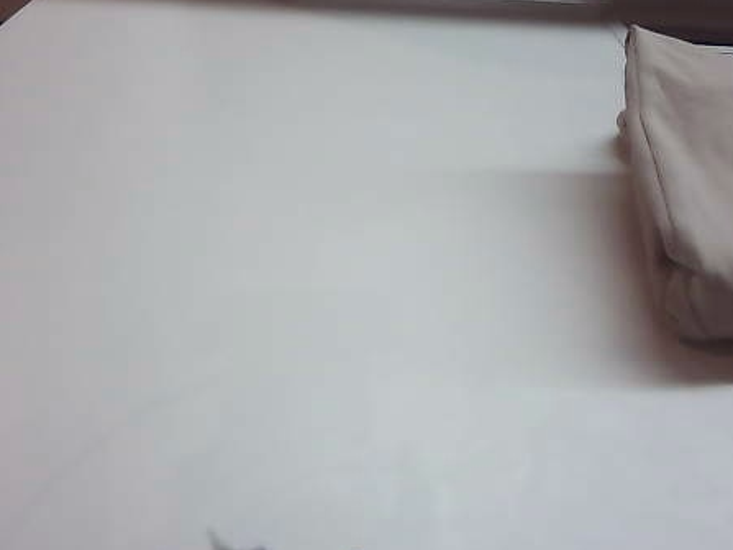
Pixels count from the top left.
* **lens-to-surface at (458, 388) distance:** 29.2 cm.
* **lens-to-surface at (701, 150) distance:** 35.9 cm.
* **lens-to-surface at (604, 363) distance:** 30.5 cm.
* **lens-to-surface at (143, 317) distance:** 32.0 cm.
* **lens-to-surface at (628, 475) distance:** 26.0 cm.
* **lens-to-surface at (364, 127) distance:** 47.8 cm.
* **the surface at (204, 294) depth value:** 33.4 cm.
